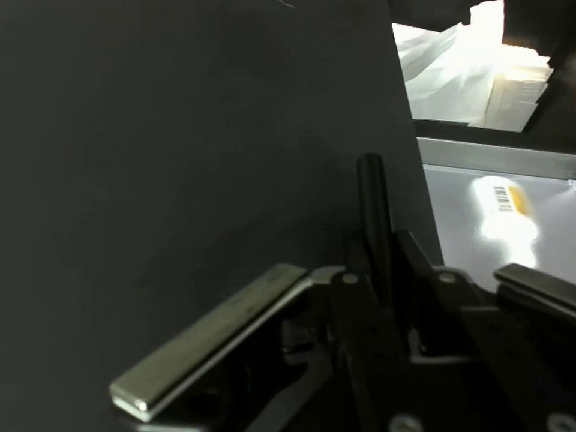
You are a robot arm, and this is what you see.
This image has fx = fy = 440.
Seen from the camera, which is farther off, the cupboard door at 177,150 or the black handle at 372,186? Answer: the cupboard door
What's the distance from my viewpoint to pixel 97,351? Answer: around 0.15 m
Estimate, in the real 3D scene, the distance from the cupboard door at 177,150 to the black handle at 372,186. Answer: around 0.10 m
camera to pixel 158,77 distance pls Answer: around 0.26 m
quick check: pixel 0,21 or pixel 27,308 closer to cam? Answer: pixel 27,308
I want to know how far pixel 51,255 is from the camera. Answer: around 0.18 m
Given pixel 519,318 and pixel 446,235, return the one farther from the camera. Answer: pixel 446,235
